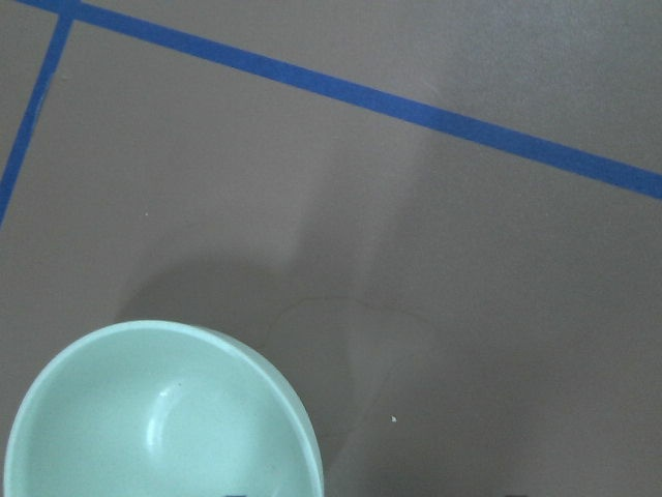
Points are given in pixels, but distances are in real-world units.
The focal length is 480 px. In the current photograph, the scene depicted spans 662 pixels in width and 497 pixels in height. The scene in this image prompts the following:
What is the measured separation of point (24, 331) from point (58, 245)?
0.169 feet

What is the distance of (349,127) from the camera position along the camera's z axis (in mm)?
229

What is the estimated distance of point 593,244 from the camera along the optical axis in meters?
0.207

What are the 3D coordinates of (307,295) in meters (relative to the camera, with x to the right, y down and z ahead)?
(-0.011, 0.023, 0.231)

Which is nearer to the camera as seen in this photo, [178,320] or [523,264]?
[523,264]

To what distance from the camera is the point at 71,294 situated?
0.256m

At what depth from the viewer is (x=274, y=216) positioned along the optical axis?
0.235 metres

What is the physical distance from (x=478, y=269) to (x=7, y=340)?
253 mm

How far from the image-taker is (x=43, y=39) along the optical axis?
265 millimetres

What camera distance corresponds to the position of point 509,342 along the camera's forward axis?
21.2 cm

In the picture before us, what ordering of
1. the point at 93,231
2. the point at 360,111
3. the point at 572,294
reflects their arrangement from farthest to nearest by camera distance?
the point at 93,231, the point at 360,111, the point at 572,294

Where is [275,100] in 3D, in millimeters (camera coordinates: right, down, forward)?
(-28, -73, 237)

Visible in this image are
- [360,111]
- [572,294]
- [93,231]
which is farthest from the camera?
[93,231]

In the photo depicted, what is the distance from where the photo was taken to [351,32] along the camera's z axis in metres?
0.231

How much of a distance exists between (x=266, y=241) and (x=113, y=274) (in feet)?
0.282

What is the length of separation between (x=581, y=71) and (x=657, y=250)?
0.275 feet

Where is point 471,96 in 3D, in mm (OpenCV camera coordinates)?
(64, -69, 219)

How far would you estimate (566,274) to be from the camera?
20.9 centimetres

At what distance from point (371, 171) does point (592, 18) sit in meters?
0.117

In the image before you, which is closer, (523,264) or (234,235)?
(523,264)

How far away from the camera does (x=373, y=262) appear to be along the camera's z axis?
0.225 m

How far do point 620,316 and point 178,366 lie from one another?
0.651ft
